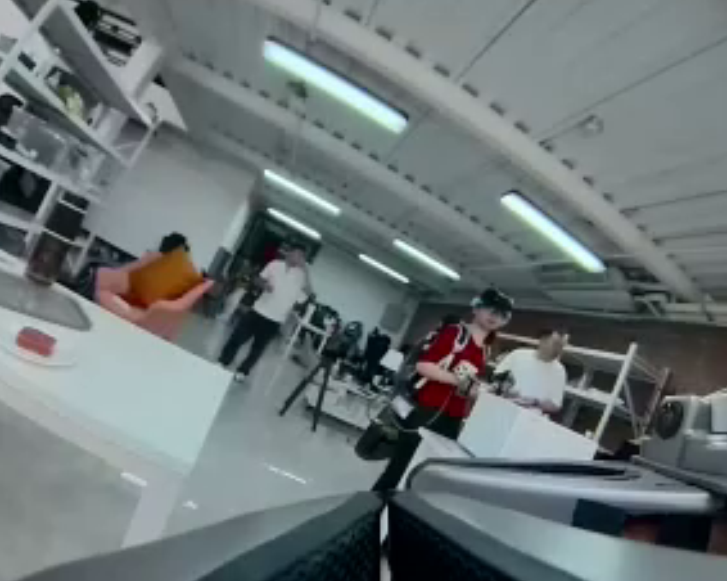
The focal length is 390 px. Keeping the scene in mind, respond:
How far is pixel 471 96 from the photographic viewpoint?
2569 mm

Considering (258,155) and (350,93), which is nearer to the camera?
(350,93)

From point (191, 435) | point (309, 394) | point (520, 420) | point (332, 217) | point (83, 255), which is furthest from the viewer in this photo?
point (332, 217)

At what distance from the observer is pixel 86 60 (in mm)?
2234

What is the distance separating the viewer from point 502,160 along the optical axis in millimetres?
3135

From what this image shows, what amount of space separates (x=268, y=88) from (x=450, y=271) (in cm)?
317.9

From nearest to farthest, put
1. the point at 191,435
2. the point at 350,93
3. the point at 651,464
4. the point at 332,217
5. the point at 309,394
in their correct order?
1. the point at 651,464
2. the point at 191,435
3. the point at 350,93
4. the point at 309,394
5. the point at 332,217

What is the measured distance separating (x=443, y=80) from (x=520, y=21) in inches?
30.15

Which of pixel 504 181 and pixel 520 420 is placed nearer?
pixel 520 420

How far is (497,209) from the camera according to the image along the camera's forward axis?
4.024m

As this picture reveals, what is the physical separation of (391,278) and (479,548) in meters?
5.281

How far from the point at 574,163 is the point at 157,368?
3.053m

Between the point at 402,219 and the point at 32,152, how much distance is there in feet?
13.148

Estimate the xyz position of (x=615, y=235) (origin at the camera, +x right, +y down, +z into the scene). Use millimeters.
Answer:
(2118, -477, 2904)

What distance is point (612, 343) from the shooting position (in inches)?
153.41

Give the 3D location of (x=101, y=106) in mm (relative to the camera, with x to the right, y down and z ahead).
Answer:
(-2602, -1817, 3281)

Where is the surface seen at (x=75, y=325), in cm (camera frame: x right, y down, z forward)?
(-62.9, 7.3, 74.8)

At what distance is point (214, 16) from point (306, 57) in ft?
4.306

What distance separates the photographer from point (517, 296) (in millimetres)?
5271

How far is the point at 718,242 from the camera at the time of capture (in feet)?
8.093

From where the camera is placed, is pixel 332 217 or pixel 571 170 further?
pixel 332 217

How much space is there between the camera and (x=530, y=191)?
334.3cm

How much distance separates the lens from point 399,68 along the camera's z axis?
2454 millimetres
